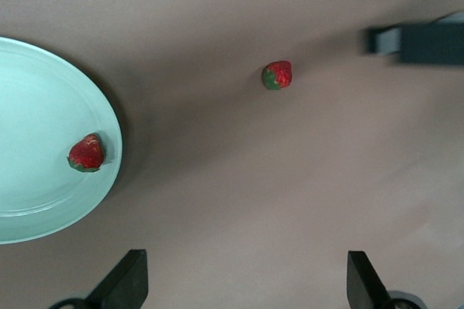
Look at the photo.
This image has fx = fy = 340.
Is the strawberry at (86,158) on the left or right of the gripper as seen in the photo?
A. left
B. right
A. left
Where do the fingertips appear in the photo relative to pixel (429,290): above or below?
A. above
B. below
A. above
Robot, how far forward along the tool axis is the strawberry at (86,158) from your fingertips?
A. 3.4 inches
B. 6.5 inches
B. 6.5 inches
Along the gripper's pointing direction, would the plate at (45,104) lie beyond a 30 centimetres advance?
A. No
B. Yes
A. No
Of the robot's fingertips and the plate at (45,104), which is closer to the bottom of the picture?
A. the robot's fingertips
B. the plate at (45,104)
A. the robot's fingertips
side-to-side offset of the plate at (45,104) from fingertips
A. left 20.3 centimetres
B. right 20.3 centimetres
A. left 20.3 centimetres
